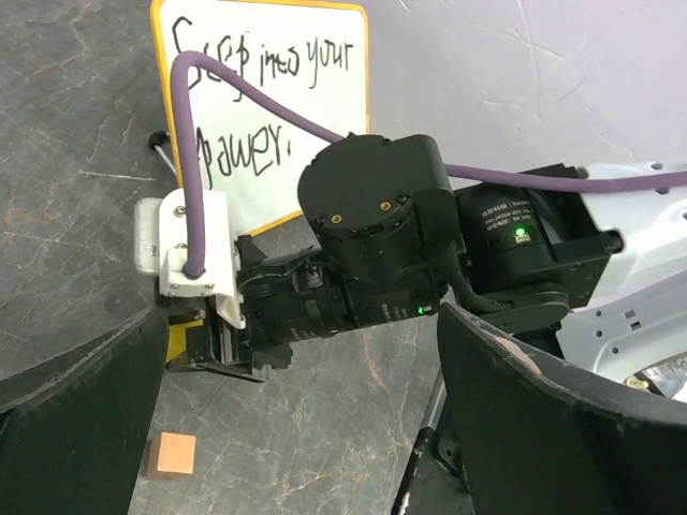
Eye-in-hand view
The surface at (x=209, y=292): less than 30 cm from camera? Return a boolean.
true
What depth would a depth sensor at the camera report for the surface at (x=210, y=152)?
Around 38.8 cm.
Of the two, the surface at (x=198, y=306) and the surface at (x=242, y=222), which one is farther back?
The surface at (x=242, y=222) sits farther back.
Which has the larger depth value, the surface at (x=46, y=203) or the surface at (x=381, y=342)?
The surface at (x=381, y=342) is further away.
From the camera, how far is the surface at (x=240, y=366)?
I'd estimate 28.4 cm.
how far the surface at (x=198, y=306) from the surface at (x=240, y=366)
About 7.7 cm.
